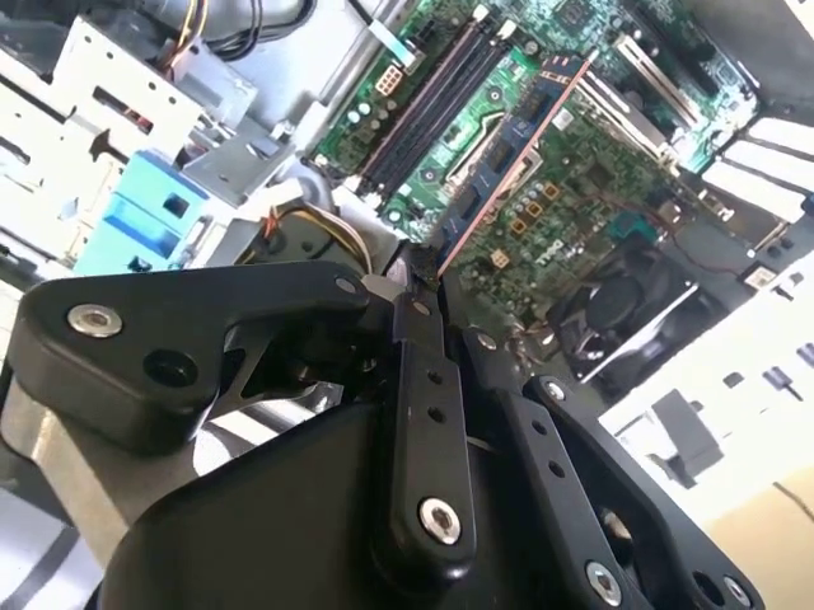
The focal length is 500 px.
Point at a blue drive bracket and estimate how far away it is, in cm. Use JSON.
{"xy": [154, 210], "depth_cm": 24.9}
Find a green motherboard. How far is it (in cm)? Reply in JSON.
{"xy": [583, 181], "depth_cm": 39.7}
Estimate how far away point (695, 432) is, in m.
0.402
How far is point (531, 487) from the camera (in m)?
0.077
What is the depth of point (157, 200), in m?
0.247
